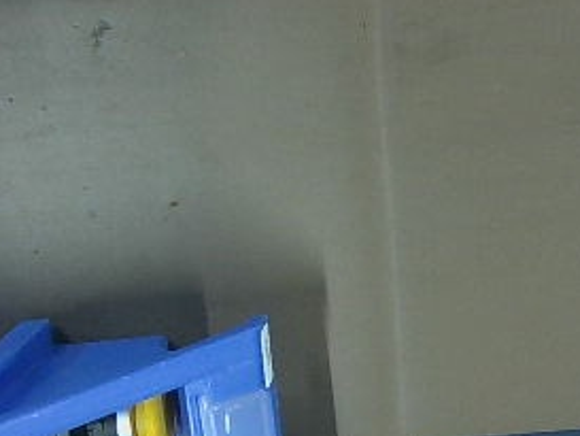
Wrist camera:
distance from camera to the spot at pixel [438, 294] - 455mm
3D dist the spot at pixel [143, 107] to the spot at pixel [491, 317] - 187mm
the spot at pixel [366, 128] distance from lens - 442mm
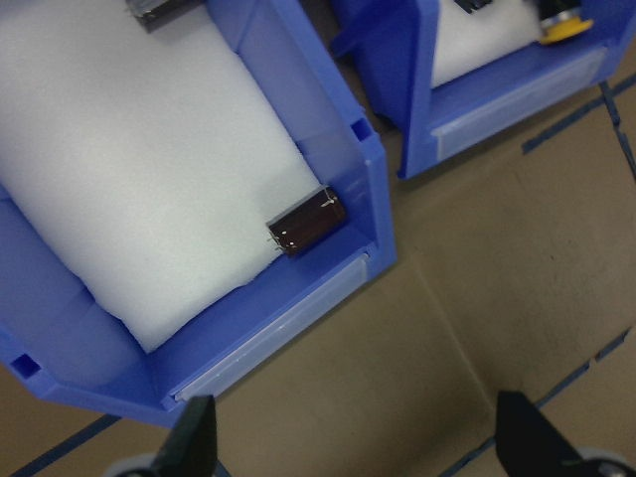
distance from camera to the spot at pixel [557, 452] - 109mm
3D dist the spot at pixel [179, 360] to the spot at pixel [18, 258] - 116mm
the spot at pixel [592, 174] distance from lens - 439mm
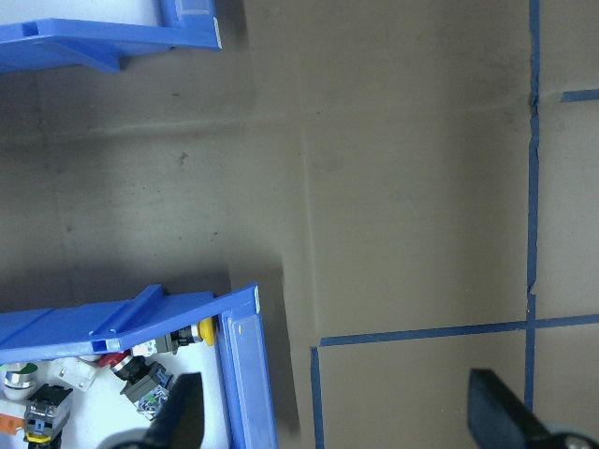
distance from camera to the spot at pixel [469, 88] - 429mm
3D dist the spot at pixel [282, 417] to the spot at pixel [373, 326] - 146mm
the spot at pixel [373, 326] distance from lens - 469mm
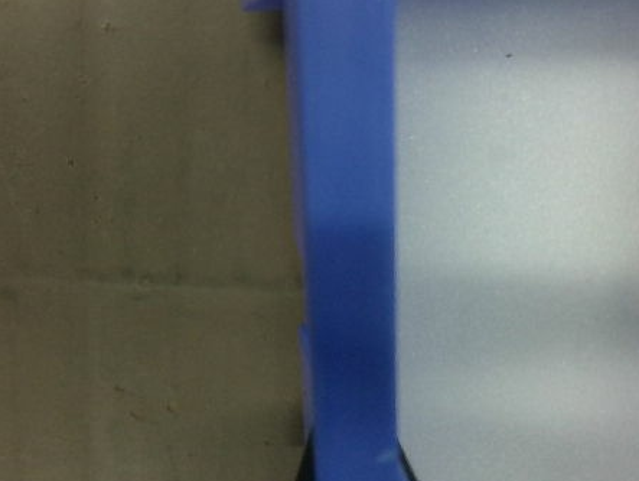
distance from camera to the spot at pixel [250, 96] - 227mm
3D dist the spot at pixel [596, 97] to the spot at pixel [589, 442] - 135mm
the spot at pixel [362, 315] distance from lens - 107mm
